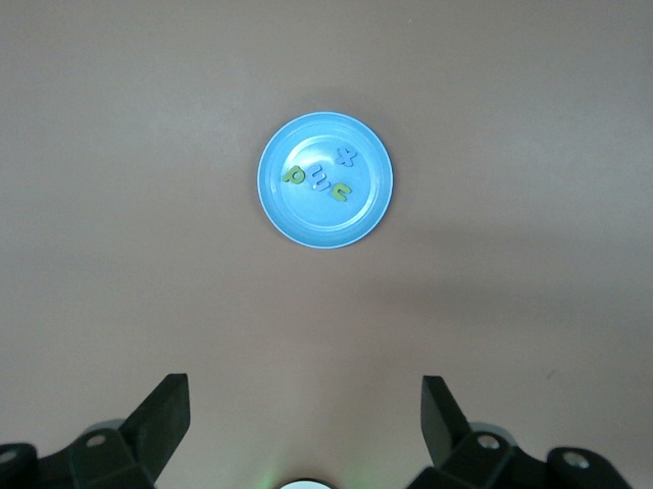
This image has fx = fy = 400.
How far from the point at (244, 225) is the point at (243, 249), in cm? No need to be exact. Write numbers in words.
four centimetres
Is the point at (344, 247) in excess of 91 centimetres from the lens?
no
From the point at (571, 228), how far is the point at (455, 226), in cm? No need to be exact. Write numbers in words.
eighteen centimetres
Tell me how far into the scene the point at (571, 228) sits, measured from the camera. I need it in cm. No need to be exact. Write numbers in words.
sixty-one centimetres
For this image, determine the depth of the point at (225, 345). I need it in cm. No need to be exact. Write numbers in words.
sixty-five centimetres
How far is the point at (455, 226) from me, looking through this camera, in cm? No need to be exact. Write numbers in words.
sixty-one centimetres
